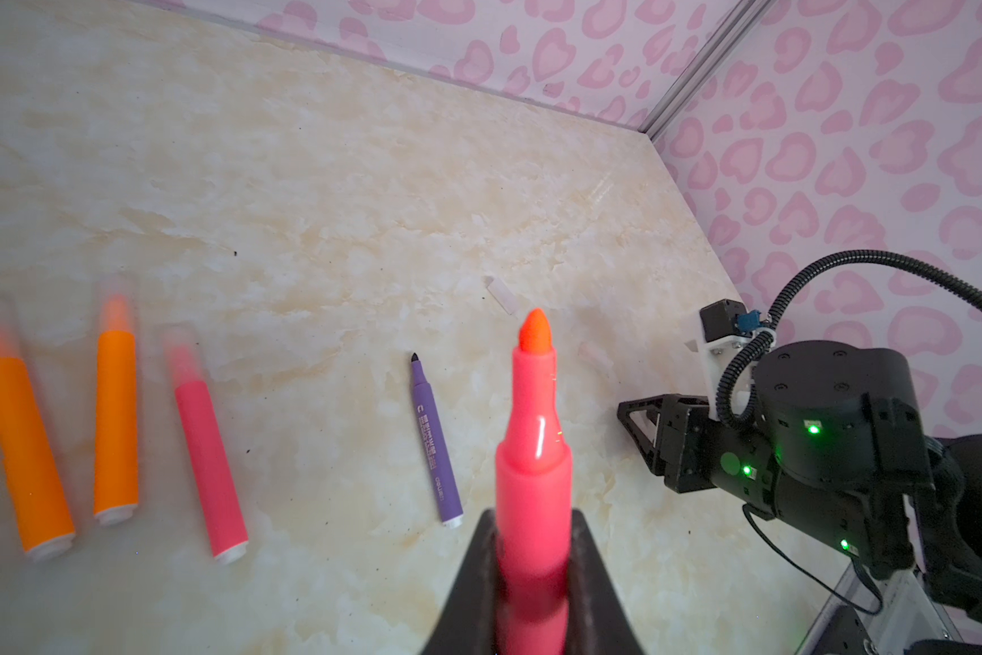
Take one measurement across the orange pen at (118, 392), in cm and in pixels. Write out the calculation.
True size ≈ 12.5 cm
Edges: (116, 522), (120, 295)
Size in the image = √((120 - 116)² + (522 - 295)²) = 227 px
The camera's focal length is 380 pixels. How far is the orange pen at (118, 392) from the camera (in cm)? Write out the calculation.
Distance = focal length · true size / size in the image = 380 · 12.5 / 227 = 20.9 cm
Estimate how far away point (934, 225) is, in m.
0.504
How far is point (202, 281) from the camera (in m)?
0.265
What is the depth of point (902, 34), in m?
0.505
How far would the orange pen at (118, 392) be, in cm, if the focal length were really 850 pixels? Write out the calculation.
Distance = focal length · true size / size in the image = 850 · 12.5 / 227 = 46.8 cm
